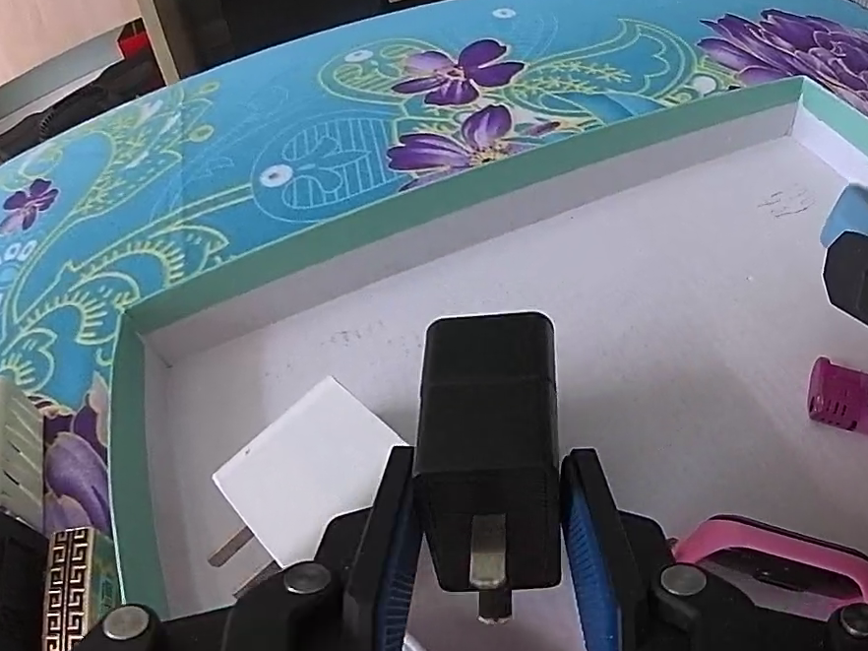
Camera-to-flowery blue bedspread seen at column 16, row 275 range? Tell me briefly. Roughly 22.8 centimeters from the viewpoint.
gripper aperture needed for the black plug adapter? Tell me briefly. Best guess: 2.5 centimeters.
